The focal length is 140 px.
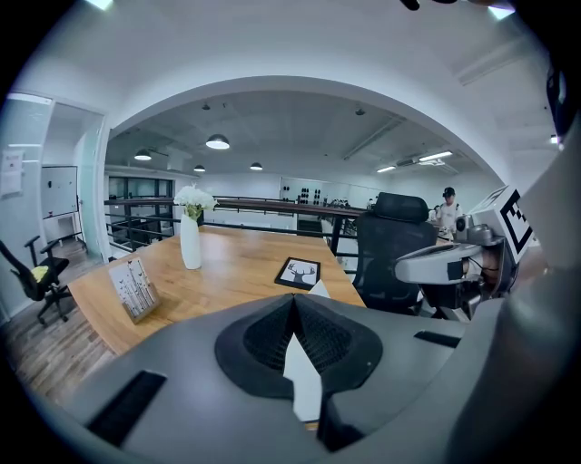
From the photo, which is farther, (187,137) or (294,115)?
(187,137)

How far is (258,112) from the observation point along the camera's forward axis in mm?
2871

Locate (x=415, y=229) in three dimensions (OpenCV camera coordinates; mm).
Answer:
(766, -1, 677)

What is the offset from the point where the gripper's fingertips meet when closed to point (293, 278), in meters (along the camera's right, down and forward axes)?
(0.001, 0.124, 0.370)

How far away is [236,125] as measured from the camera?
330.4cm

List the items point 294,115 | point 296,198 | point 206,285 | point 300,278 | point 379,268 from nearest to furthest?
point 206,285
point 300,278
point 379,268
point 294,115
point 296,198

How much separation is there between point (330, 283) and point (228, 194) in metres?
6.623

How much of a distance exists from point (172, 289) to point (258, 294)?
0.271m

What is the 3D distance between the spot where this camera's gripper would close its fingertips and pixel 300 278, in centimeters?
39.6

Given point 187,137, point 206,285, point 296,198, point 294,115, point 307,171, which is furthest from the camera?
point 296,198

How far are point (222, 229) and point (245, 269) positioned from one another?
2.047ft

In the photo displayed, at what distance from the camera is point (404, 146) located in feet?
10.744

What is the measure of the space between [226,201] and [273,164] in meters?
5.293

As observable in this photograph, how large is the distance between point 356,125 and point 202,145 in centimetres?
521.6

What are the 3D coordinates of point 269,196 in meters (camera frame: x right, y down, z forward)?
(-1.048, -1.612, 6.389)

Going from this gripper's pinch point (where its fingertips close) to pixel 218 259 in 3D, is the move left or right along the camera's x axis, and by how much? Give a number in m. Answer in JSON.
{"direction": "left", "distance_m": 0.329}

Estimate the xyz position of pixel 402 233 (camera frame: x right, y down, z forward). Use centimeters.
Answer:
(68.0, 2.1, 70.5)

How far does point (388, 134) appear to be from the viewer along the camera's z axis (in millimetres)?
2988

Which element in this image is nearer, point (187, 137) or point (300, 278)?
point (300, 278)

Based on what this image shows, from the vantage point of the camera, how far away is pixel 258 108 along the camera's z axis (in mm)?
2684

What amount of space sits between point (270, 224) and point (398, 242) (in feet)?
19.252

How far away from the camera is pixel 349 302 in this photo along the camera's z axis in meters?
0.383

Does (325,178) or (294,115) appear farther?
(325,178)

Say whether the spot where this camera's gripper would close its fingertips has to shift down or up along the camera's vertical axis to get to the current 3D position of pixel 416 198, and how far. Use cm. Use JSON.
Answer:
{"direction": "up", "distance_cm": 25.2}

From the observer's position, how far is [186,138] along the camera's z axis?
3.431 m

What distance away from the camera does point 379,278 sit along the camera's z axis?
2.474ft

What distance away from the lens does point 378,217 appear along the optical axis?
30.32 inches
